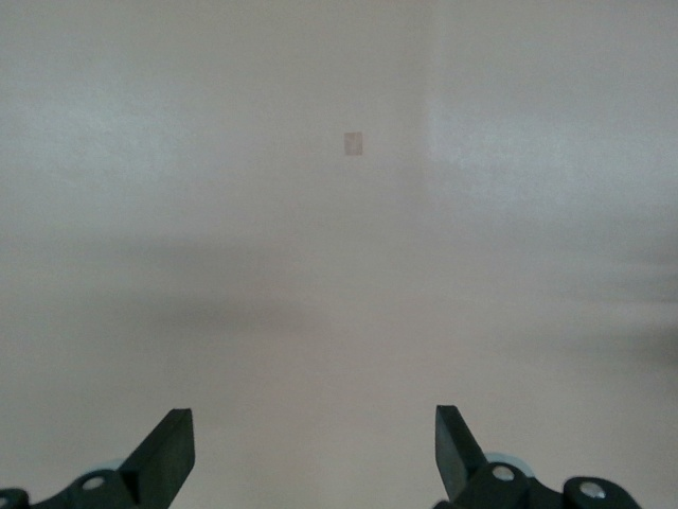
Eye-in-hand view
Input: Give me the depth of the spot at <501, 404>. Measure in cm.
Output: 59.7 centimetres.
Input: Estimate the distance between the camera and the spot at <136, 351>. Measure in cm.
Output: 59.6 centimetres.
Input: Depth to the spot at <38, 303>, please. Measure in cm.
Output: 58.7 centimetres.
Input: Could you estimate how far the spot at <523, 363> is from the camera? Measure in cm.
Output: 58.7 centimetres.
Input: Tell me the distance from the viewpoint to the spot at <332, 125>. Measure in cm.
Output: 54.3 centimetres.
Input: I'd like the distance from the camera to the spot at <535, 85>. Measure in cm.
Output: 53.0 centimetres.
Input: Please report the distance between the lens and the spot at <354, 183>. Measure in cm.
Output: 55.4 centimetres.
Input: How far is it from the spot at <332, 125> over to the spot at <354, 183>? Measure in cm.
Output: 8.2 centimetres.
